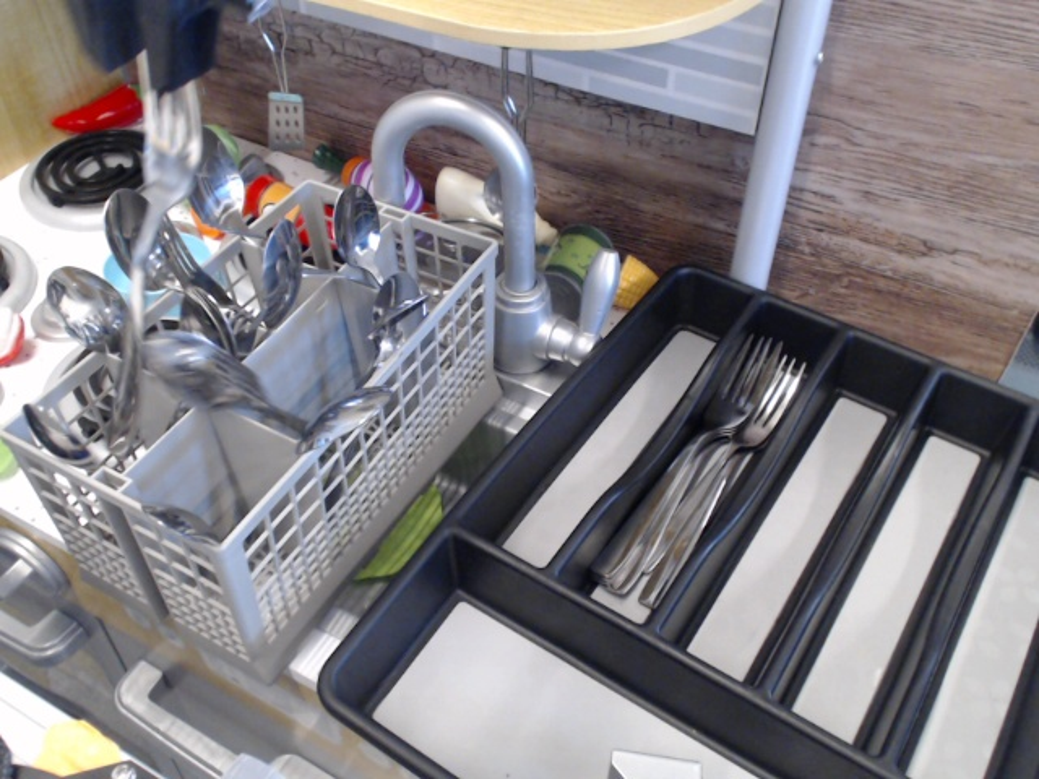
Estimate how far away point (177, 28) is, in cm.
33.1
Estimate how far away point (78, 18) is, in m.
0.34
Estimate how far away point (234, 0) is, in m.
0.33
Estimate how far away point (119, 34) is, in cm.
36.0
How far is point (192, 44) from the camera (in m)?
0.35
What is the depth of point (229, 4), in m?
0.33
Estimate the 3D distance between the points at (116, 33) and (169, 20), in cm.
4.2
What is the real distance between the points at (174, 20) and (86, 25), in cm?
4.1
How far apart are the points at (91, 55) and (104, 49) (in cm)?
0.5
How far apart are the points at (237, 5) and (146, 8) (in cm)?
3.2
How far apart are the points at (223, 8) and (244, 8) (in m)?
0.03
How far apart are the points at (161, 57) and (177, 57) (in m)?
0.006
